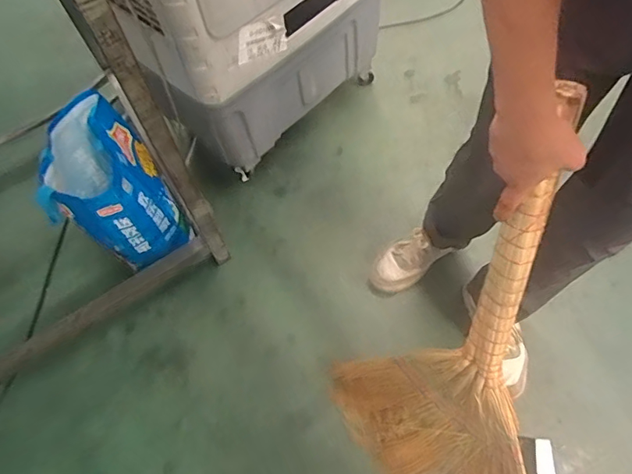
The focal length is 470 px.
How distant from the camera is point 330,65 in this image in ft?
3.780

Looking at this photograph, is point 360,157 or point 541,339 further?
point 360,157

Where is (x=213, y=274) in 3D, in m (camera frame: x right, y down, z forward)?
(-0.241, 0.089, 1.105)

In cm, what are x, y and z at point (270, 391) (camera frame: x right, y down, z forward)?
(-9.6, 32.6, 98.8)

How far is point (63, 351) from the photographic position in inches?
40.25

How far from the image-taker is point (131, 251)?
1023 mm

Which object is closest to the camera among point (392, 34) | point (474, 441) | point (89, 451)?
point (474, 441)

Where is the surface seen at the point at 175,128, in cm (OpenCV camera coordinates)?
(-36.6, -28.3, 122.3)

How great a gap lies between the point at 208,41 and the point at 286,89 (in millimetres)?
268

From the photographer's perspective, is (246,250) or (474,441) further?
(246,250)

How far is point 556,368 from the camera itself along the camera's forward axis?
3.183 ft

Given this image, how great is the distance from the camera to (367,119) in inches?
51.95

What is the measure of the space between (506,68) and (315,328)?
0.750 meters

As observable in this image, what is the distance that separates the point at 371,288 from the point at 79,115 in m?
0.735

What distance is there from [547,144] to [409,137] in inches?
33.51

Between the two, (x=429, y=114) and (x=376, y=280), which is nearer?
(x=376, y=280)

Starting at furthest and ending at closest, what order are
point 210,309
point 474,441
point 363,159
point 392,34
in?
point 392,34 > point 363,159 > point 210,309 > point 474,441

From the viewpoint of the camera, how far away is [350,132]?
4.221 feet

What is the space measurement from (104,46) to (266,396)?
71.5 cm

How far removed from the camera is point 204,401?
0.980m

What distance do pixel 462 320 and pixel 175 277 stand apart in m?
0.650

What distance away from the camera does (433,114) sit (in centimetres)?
131.8

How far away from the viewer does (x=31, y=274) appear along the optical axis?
1.137 m
